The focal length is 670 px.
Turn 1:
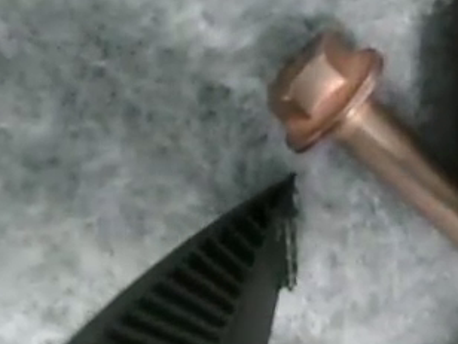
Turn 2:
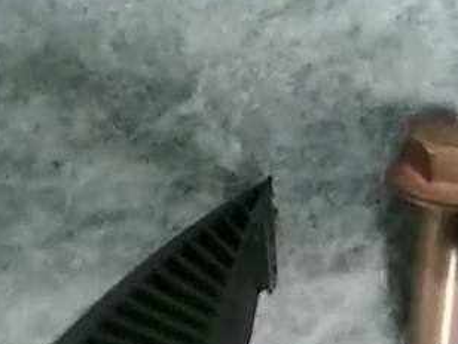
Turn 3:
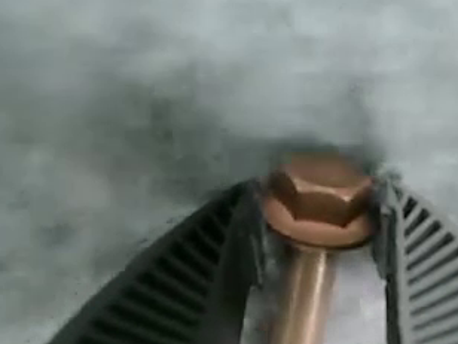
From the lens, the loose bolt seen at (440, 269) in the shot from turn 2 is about 4.5 inches away.
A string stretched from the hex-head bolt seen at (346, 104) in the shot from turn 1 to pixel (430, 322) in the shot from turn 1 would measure 1.9 inches.
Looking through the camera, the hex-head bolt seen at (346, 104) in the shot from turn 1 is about 3.8 inches away.
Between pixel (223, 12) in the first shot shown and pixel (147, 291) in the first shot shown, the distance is 1.7 inches.
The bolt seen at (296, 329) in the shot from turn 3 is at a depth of 4.8 inches.
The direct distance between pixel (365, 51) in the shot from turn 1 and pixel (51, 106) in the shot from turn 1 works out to 2.1 inches.
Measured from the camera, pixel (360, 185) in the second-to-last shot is 4.7 inches away.
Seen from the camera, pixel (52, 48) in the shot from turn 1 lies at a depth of 4.4 inches.
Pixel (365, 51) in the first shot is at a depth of 3.9 inches.
